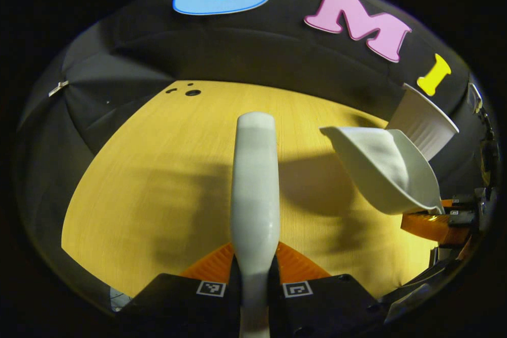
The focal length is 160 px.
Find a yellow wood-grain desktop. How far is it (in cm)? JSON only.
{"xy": [156, 175], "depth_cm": 25.2}
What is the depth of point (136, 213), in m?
0.203
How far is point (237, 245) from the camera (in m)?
0.100
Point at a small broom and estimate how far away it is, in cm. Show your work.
Location: (255, 185)
Endpoints: (230, 229), (280, 229)
Size in the image = 280 - 230 = 50 px
Real size ≈ 3.4 cm
Distance = focal length * real size / size in the image = 160 * 3.4 / 50 = 10.9 cm
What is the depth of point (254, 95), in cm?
46.1
